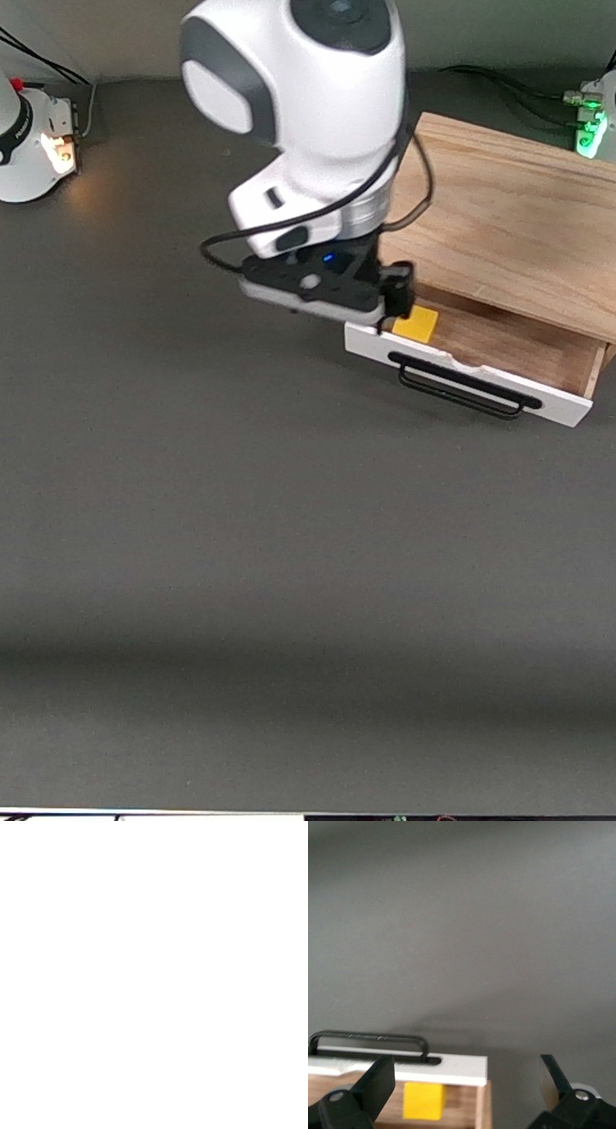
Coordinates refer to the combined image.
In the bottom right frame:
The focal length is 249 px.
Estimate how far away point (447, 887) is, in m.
0.48
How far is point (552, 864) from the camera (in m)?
0.48
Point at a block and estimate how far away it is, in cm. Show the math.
Pixel: (425, 1101)
Endpoints: (403, 1100), (444, 1102)
Apparent size = √((444 − 403)² + (1102 − 1100)²) = 41 px
Physical size ≈ 5.4 cm
Distance from the camera = focal length × physical size / apparent size = 249 × 5.4 / 41 = 32.8 cm
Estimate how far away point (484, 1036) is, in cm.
48.9
